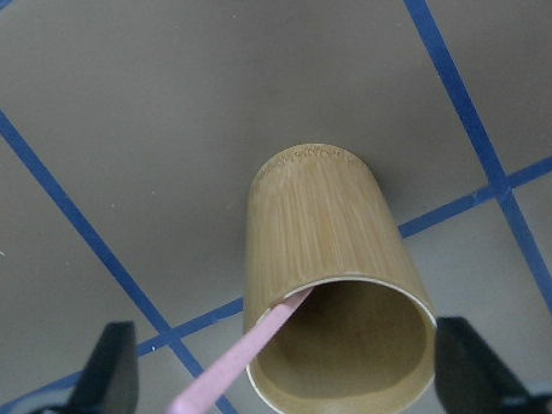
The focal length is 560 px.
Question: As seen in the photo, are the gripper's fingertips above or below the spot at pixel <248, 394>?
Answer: Above.

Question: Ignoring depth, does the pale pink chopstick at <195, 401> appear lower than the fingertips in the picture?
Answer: Yes.

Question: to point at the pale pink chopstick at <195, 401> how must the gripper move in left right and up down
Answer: 2.3 cm left / 0.3 cm down.

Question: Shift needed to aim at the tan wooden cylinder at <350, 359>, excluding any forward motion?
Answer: 4.0 cm right / 6.1 cm down.

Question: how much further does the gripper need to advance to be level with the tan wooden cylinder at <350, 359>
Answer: ~10.2 cm.

